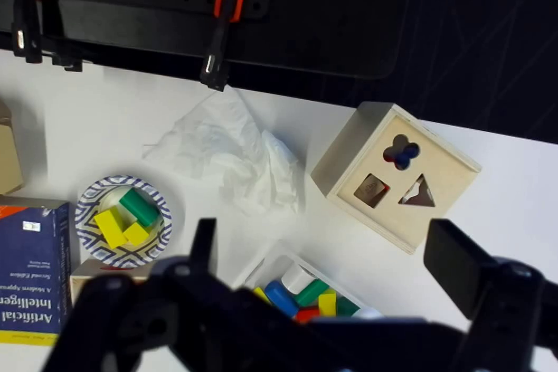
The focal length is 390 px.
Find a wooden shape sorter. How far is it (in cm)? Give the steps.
Pixel: (393, 179)
Endpoints: (359, 220), (427, 128)
Size in pixels = sqrt((427 - 359)^2 + (220 - 128)^2) = 114 px
Actual size: about 13.7 cm
Depth = focal length * actual size / size in pixels = 390 * 13.7 / 114 = 46.9 cm
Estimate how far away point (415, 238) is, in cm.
50.1
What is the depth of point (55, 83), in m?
0.588
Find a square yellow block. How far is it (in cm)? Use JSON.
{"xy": [136, 233], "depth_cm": 61.0}
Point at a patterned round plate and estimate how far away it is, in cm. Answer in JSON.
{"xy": [86, 219], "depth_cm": 61.1}
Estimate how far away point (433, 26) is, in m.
1.345
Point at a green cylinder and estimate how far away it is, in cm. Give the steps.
Pixel: (139, 206)
Endpoints: (126, 192), (155, 222)
Size in pixels = sqrt((155 - 126)^2 + (222 - 192)^2) = 42 px
Actual size: about 6.5 cm
Depth = focal length * actual size / size in pixels = 390 * 6.5 / 42 = 60.4 cm
